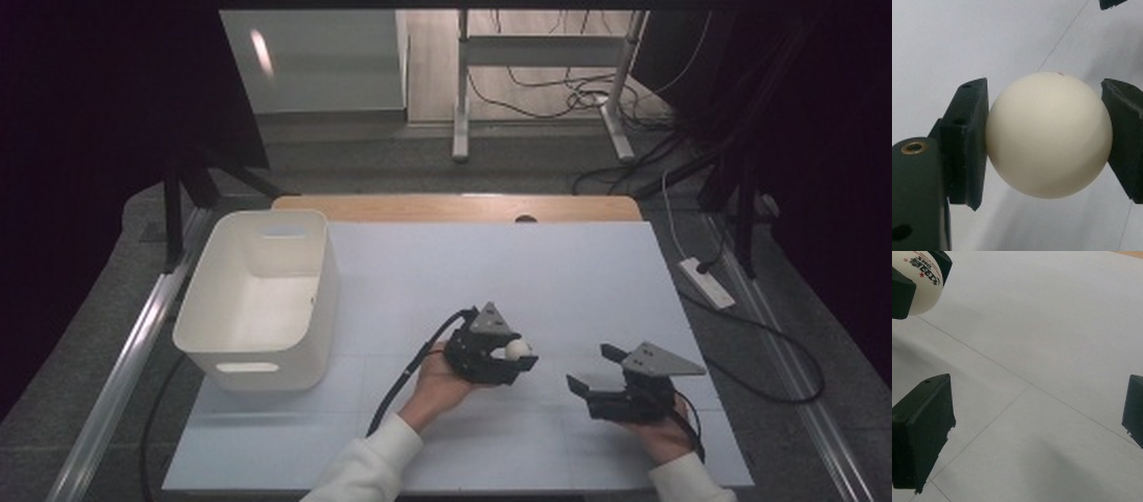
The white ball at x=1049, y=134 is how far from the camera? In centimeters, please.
6.9 centimetres
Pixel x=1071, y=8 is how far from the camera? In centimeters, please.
26.8 centimetres
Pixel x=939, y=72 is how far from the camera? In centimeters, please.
20.1 centimetres
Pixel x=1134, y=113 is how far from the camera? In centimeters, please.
6.9 centimetres
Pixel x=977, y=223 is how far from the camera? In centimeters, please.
14.8 centimetres
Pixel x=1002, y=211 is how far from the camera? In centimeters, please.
15.3 centimetres
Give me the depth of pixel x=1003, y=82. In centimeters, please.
20.4 centimetres
